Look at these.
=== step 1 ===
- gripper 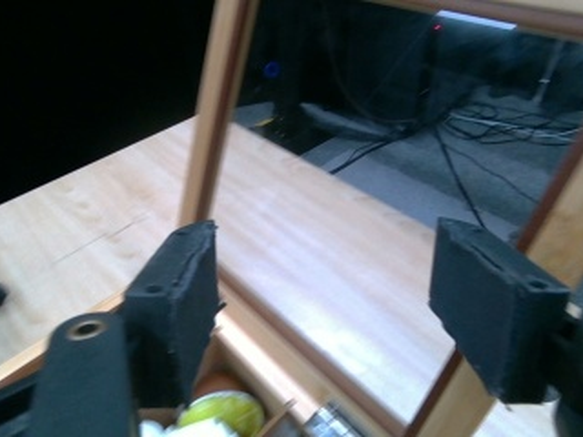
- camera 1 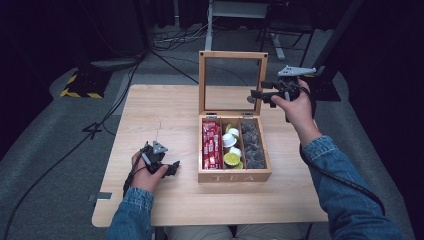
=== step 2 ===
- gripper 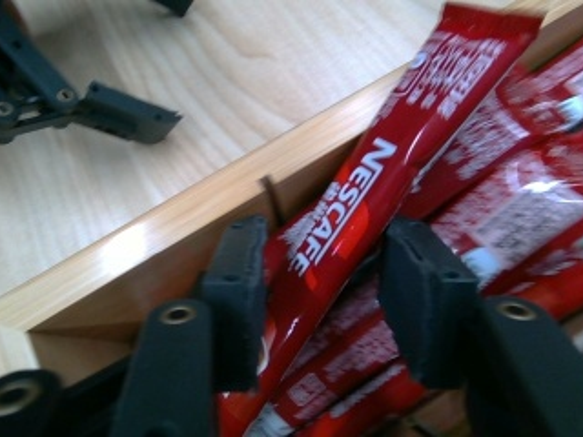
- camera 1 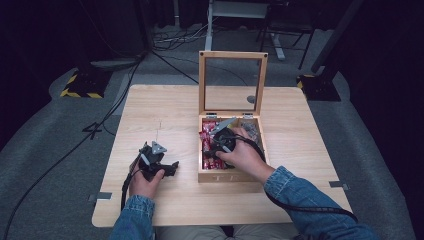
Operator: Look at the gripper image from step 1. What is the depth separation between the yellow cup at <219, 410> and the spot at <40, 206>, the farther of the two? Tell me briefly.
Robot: Approximately 0.244 metres.
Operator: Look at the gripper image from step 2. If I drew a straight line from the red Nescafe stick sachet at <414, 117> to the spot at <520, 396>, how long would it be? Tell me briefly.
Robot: Roughly 0.054 metres in a straight line.
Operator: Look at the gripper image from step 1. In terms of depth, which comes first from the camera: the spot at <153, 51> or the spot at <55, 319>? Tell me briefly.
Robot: It looks like the spot at <55, 319> is nearer.
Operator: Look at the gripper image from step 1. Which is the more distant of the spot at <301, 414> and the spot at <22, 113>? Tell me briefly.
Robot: The spot at <22, 113> is the farther one.
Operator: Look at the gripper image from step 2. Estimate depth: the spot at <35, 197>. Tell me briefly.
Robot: 0.192 metres.
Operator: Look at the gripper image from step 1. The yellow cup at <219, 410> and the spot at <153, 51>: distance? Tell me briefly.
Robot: 1.176 metres or so.
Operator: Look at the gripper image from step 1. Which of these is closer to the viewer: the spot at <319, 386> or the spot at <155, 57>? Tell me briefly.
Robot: That's the spot at <319, 386>.
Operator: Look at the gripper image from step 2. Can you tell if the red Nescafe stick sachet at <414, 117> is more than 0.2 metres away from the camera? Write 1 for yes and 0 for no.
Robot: 0
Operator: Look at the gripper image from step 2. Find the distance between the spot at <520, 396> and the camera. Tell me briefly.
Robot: Around 0.051 metres.
